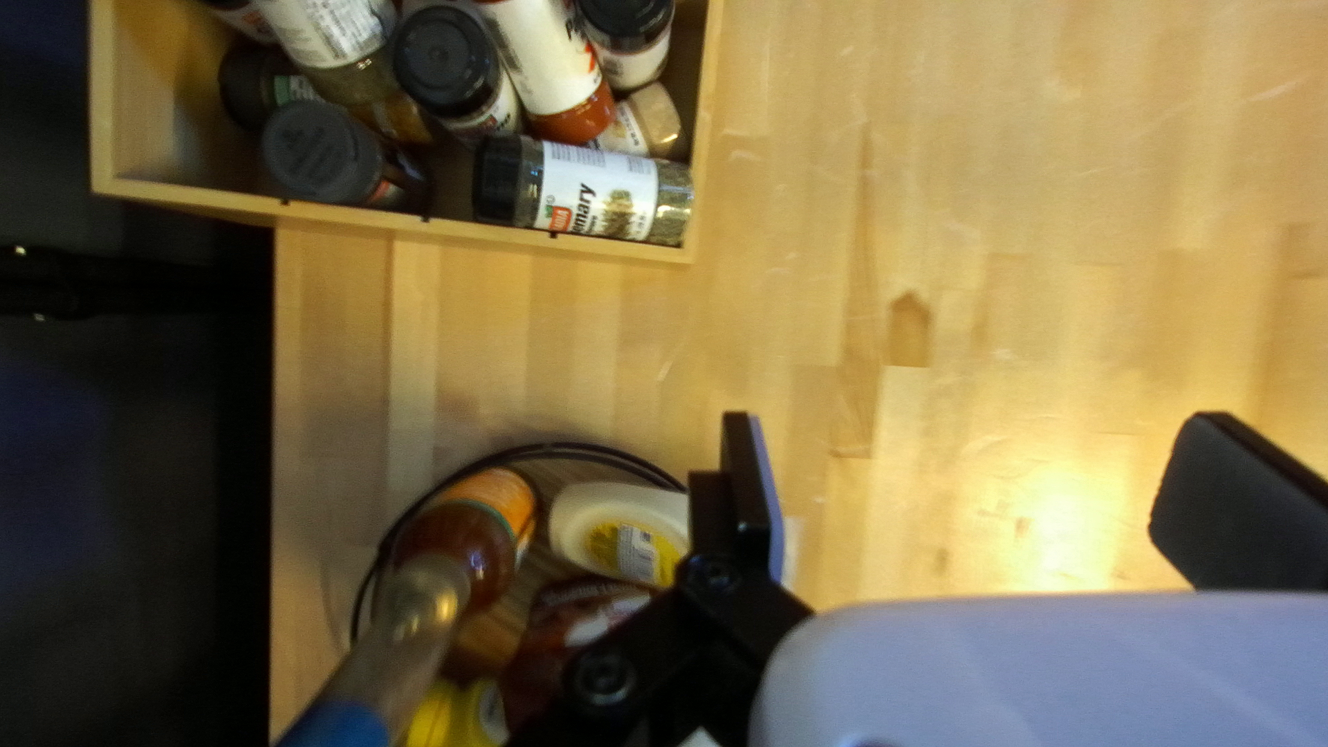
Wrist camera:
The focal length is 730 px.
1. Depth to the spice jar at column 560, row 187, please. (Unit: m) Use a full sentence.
From the lens, the spice jar at column 560, row 187 is about 0.349 m away.
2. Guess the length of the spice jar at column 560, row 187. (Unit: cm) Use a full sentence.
Measured end to end, the spice jar at column 560, row 187 is approximately 10.8 cm.
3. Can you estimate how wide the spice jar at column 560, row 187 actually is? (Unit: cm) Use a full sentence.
Measured across, the spice jar at column 560, row 187 comes to 4.2 cm.
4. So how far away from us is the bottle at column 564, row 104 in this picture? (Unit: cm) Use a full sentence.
The bottle at column 564, row 104 sits 35.4 cm from the camera.
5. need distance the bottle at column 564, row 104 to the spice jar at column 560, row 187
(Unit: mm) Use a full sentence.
As the crow flies, the bottle at column 564, row 104 to the spice jar at column 560, row 187 is 42 mm.
